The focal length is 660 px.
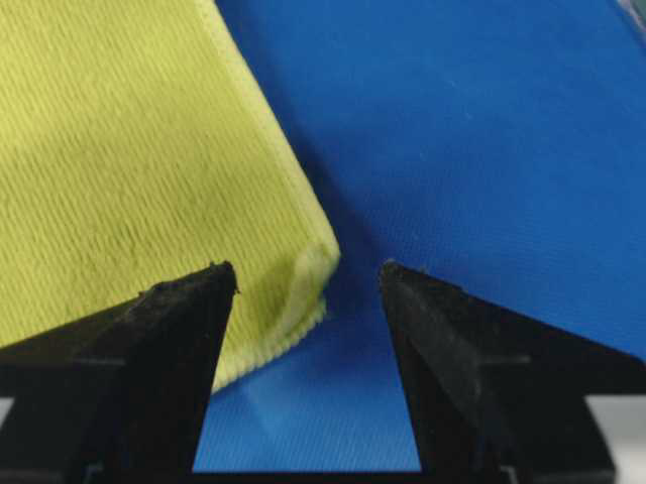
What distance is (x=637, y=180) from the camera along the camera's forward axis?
0.217 meters

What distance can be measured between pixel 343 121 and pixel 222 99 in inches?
1.66

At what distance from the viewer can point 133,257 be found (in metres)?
0.187

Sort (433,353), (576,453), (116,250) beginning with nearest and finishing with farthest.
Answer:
(576,453)
(433,353)
(116,250)

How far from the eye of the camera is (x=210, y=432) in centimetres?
19.1

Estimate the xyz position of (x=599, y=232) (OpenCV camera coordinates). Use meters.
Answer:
(0.091, -0.006, 0.214)

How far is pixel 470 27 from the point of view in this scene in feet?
0.736

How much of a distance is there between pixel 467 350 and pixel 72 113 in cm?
14.6

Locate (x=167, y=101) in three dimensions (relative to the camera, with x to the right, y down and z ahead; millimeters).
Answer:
(-45, -45, 196)

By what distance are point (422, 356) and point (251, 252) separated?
2.85 inches

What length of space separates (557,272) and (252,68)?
120mm

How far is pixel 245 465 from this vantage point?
19.0 centimetres

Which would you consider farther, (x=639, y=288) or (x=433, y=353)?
(x=639, y=288)

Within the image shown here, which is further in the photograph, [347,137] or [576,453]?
[347,137]

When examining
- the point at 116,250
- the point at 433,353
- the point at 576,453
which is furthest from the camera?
the point at 116,250

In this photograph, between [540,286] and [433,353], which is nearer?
[433,353]

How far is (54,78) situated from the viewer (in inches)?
7.72

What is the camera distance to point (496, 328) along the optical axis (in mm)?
103

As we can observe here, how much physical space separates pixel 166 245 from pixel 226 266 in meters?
0.050

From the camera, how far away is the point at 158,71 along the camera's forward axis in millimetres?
197

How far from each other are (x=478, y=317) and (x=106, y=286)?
0.115 meters

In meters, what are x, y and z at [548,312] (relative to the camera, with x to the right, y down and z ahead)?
(0.073, 0.019, 0.208)

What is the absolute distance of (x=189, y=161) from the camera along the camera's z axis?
0.192 m
